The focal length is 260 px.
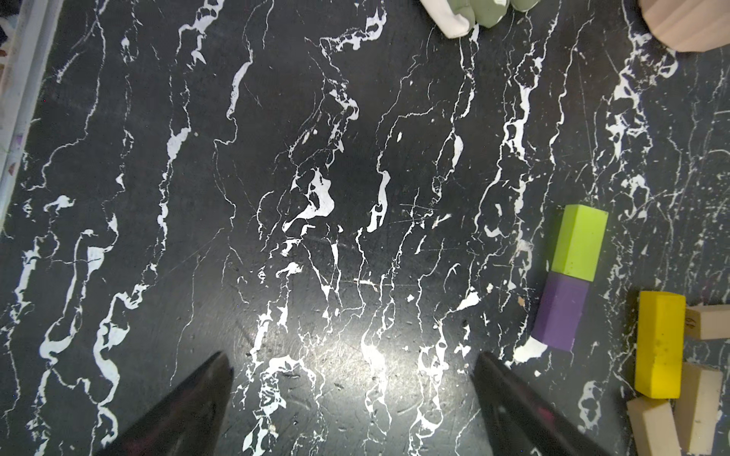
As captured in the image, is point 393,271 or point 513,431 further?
point 393,271

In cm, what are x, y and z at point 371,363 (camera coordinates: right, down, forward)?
(1.3, 11.7, 22.8)

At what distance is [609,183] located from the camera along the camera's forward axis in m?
0.244

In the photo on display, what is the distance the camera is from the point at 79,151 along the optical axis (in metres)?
0.207

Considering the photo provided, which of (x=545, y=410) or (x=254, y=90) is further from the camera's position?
(x=254, y=90)

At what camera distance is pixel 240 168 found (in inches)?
8.55

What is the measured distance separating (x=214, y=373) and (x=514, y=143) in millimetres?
272

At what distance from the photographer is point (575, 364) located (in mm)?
243

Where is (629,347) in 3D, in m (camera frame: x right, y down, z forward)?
(0.264, 0.113, 0.247)

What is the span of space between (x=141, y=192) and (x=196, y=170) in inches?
1.86

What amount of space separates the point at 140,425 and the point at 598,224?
1.044 feet

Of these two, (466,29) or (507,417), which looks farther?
(466,29)

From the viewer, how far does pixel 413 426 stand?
0.232m

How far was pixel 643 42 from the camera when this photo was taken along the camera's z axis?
0.244 metres

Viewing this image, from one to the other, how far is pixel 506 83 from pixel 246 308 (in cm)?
30.0

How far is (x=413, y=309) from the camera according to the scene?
0.230 meters

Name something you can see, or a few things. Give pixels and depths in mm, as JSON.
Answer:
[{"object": "purple block", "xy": [560, 313], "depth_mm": 225}, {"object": "lime block", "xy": [578, 243], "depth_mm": 225}]

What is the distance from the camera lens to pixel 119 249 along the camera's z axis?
210mm
